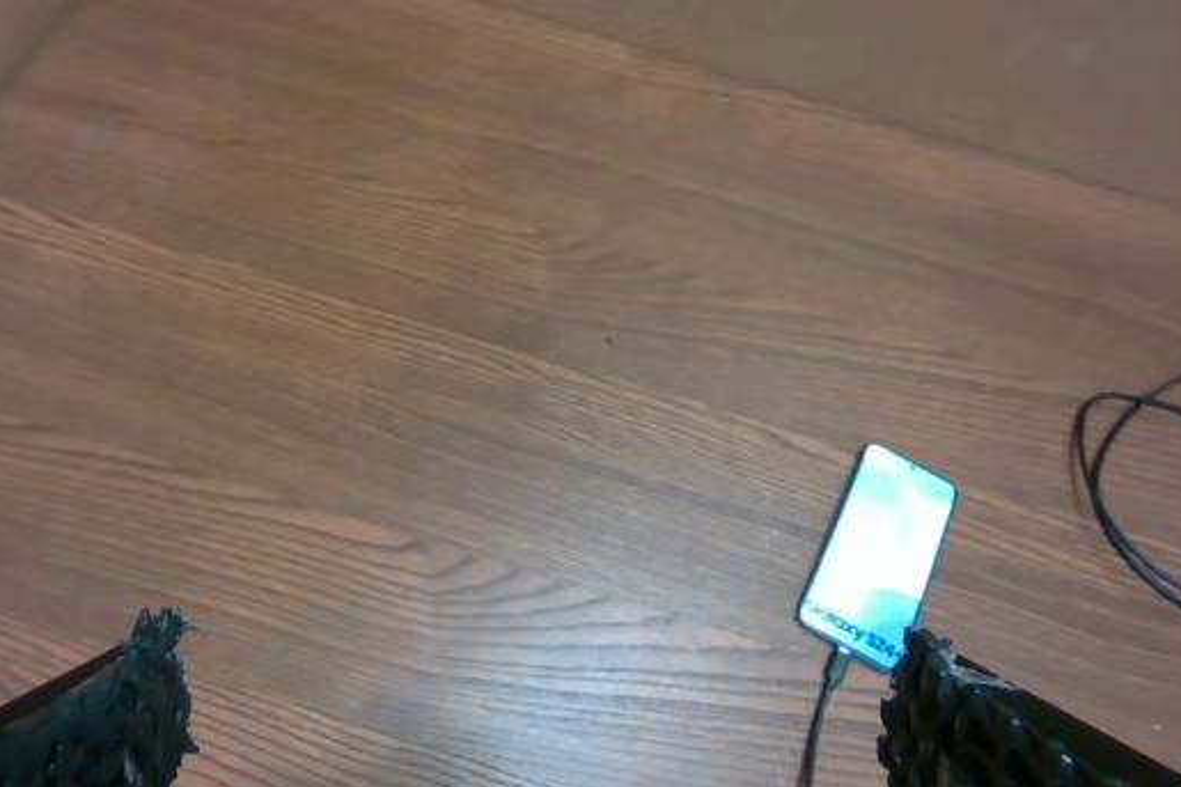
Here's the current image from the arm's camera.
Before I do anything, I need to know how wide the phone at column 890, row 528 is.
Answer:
About 7.6 centimeters
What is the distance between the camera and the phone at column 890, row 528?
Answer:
About 54.5 centimeters
